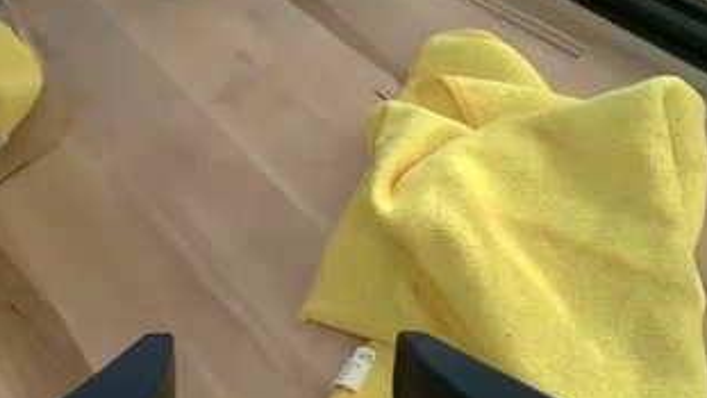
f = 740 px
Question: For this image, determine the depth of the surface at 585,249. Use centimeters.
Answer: Estimated at 31.4 cm.

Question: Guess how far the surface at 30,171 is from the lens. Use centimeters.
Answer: I'd say 44.1 cm.

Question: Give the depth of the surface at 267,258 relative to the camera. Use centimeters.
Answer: Roughly 37.5 cm from the viewpoint.

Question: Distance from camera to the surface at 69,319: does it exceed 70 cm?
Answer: no

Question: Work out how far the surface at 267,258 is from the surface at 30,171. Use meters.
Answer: My estimate is 0.178 m.

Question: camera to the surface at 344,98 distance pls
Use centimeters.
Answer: The surface at 344,98 sits about 42.2 cm away.

